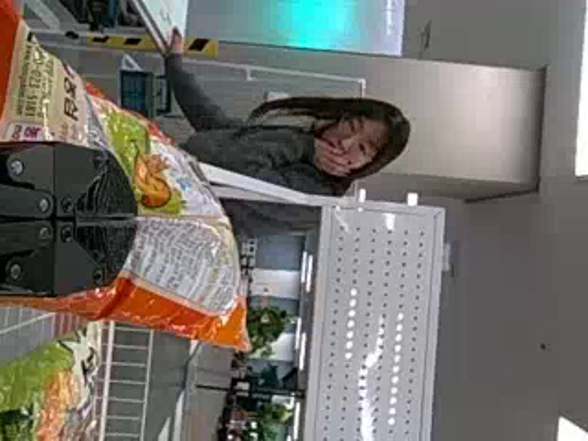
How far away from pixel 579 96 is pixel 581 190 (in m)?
0.502

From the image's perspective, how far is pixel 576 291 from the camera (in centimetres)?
210.1

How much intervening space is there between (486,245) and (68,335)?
113.83 inches

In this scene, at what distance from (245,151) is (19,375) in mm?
791

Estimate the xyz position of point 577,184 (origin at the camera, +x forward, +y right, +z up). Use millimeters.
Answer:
(2141, 1472, 186)

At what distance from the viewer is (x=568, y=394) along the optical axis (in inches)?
82.43

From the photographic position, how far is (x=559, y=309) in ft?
7.204

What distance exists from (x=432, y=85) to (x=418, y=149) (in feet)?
1.267

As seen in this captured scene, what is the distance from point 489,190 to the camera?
259.8 cm

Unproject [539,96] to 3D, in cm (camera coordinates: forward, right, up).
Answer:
(239.5, 143.2, 72.7)

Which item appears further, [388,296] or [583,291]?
[583,291]

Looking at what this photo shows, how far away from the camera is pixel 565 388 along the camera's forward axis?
2.122 m

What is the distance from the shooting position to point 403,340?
0.632 m

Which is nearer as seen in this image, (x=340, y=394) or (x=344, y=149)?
(x=340, y=394)

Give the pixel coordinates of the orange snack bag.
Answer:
[186, 263]

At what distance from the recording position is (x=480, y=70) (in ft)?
7.739

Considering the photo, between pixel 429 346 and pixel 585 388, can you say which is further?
pixel 585 388

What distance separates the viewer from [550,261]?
2.284 metres
